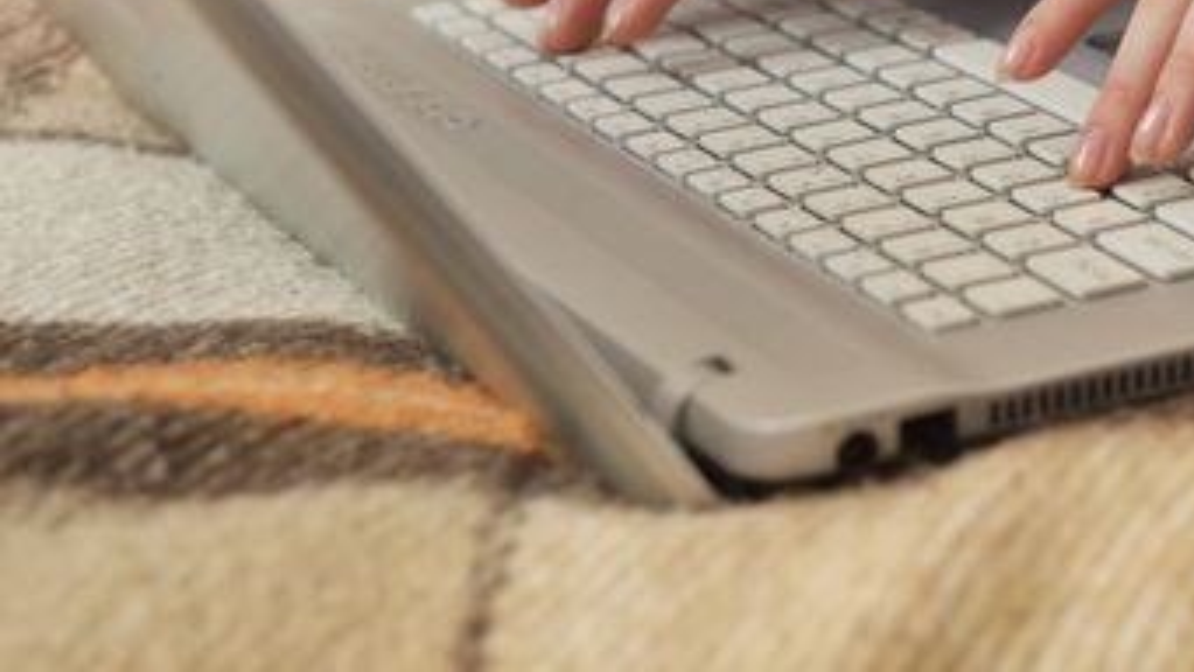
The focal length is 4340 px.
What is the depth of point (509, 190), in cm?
111.2
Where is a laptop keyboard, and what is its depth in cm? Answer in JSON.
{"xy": [898, 145], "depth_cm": 111.2}
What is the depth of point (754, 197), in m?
1.084
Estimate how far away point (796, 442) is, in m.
0.957
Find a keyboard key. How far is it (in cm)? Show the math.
Location: (1034, 92)
Edges: (940, 47), (1090, 110)
Size in pixels = sqrt((1090 - 940)^2 + (110 - 47)^2) = 163 px
Real size ≈ 4.3 cm
Distance from the camera = focal length * real size / size in pixels = 4340 * 4.3 / 163 = 114.5 cm
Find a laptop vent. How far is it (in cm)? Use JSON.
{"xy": [1136, 383], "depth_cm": 99.0}
